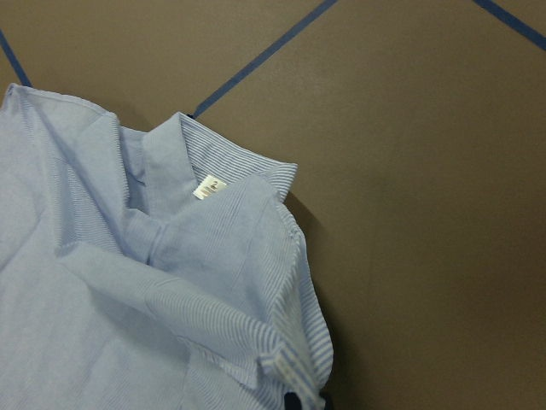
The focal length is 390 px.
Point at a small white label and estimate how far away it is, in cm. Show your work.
Location: (211, 184)
Endpoints: (199, 198), (218, 179)
Size in pixels = sqrt((218 - 199)^2 + (198 - 179)^2) = 27 px
Physical size ≈ 2.1 cm
Distance from the camera = focal length * physical size / size in pixels = 390 * 2.1 / 27 = 30.3 cm
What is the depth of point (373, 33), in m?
0.366
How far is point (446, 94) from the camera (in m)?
0.332
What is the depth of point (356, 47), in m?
0.366
